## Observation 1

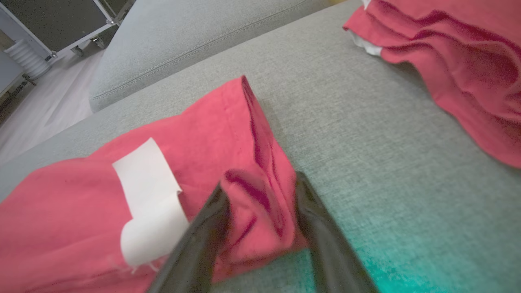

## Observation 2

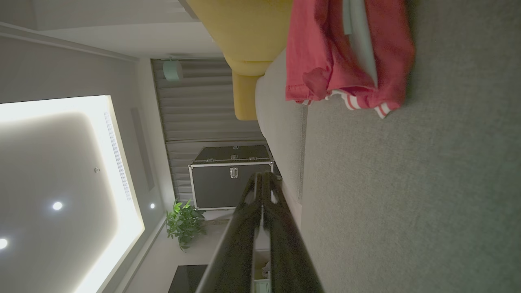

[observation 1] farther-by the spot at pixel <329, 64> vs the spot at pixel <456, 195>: 2.8 inches
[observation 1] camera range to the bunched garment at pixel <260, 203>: 3.4 inches
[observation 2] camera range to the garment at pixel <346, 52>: 5.8 inches
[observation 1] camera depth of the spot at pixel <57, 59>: 93.1 inches
